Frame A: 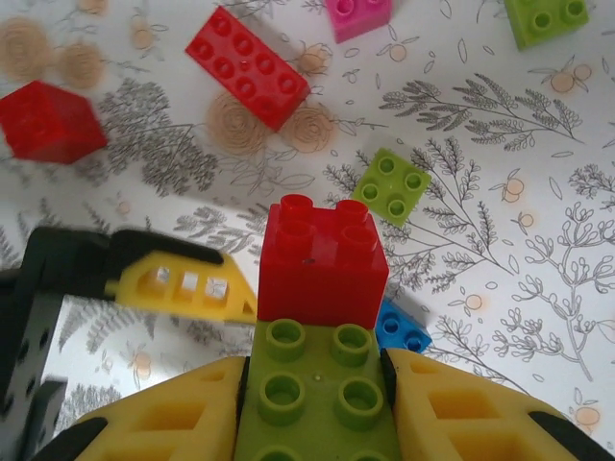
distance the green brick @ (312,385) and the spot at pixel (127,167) 20.3 cm.
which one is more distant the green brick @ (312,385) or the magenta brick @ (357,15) The magenta brick.
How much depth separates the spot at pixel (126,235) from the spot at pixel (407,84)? 9.0 cm.
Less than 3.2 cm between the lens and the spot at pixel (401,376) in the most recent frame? No.
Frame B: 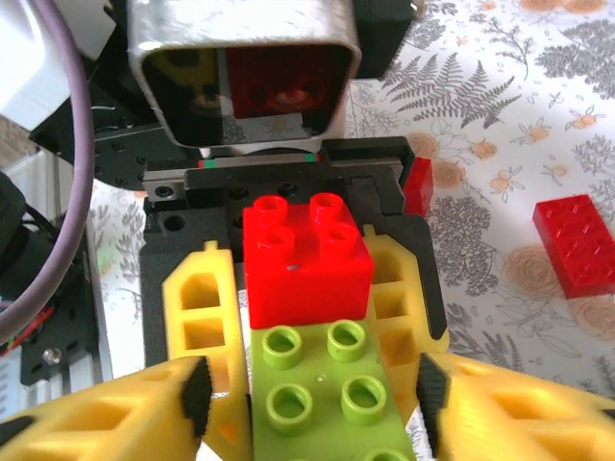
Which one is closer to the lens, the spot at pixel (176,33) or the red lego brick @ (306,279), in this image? The spot at pixel (176,33).
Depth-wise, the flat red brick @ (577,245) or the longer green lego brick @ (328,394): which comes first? The longer green lego brick.
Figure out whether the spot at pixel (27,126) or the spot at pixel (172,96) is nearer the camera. The spot at pixel (172,96).
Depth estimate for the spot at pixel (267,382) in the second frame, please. 8.6 cm.
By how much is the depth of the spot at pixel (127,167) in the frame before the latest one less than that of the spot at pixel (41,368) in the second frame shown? 8.6 cm.
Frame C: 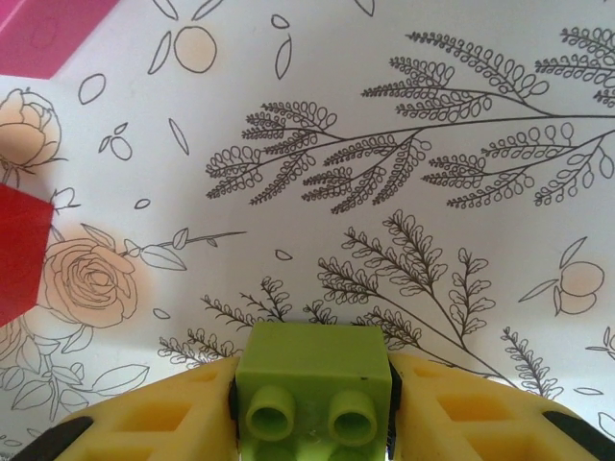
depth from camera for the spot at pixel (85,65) 8.1 cm.
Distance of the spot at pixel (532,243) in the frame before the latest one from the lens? 25.8 cm.
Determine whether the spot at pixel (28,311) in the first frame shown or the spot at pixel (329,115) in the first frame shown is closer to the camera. The spot at pixel (28,311) in the first frame shown.
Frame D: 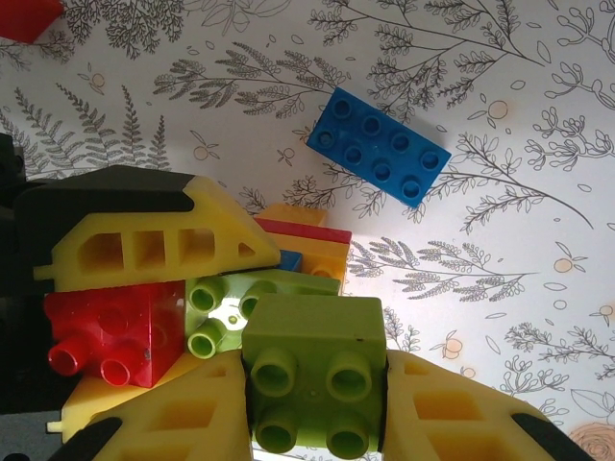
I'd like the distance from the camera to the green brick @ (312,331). 8.4 cm.
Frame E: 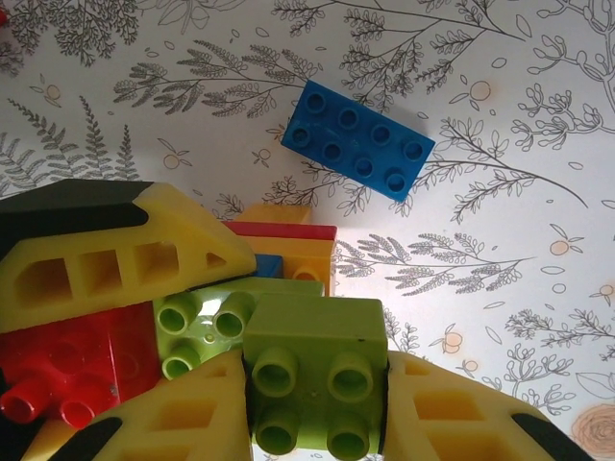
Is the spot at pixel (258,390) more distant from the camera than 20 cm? No.
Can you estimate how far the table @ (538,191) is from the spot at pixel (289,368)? 16.5 cm.
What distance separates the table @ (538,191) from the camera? 18.4 cm.
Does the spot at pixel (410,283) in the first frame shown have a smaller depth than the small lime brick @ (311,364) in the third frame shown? No.
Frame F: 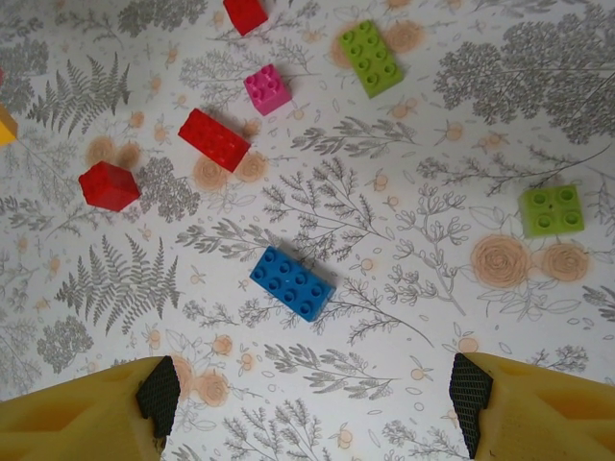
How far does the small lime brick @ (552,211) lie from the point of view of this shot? 24.9 cm.
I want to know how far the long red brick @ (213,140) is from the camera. 34.0 cm.
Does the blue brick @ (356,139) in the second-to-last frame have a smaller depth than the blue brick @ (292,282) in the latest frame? Yes.
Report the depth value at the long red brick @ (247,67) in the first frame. 19.9 cm.
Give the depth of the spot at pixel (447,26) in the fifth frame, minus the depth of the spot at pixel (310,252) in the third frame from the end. 3.5 cm.
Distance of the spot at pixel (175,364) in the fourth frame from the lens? 11.7 cm.
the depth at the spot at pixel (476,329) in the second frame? 23.8 cm.
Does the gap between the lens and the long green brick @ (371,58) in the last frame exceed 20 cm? Yes.
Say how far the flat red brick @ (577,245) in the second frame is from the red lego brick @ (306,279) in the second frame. 21.5 cm.
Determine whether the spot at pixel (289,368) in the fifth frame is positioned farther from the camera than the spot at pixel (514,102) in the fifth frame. No.
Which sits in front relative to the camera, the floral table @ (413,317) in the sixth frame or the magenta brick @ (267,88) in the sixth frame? The floral table.
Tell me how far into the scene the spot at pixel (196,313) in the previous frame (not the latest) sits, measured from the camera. 10.4 cm.
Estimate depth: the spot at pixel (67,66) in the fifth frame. 19.6 cm.
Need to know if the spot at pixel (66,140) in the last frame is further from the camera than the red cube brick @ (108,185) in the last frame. Yes.
